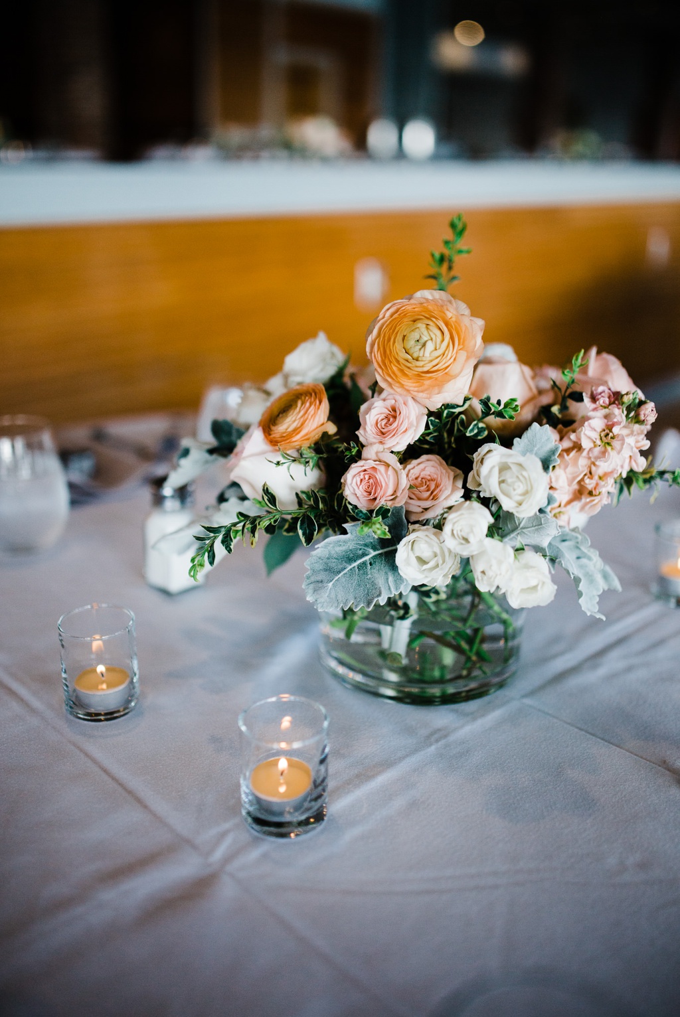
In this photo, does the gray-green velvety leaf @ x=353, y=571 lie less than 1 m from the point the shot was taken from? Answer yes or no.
yes
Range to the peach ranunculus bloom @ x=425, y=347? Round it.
Its depth is about 0.75 m.
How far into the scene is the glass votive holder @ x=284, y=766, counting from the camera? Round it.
0.75 m or so.
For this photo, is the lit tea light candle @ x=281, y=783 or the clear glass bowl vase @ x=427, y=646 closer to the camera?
It looks like the lit tea light candle is nearer.
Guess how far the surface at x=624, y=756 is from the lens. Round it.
It's about 0.82 m away.
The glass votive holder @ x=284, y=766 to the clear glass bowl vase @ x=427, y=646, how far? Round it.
Somewhere around 0.15 m.
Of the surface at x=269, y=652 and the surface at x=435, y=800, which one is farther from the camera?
The surface at x=269, y=652 is further.
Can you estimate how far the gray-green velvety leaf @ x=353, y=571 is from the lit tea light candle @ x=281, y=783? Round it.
Best guess: 0.14 m.
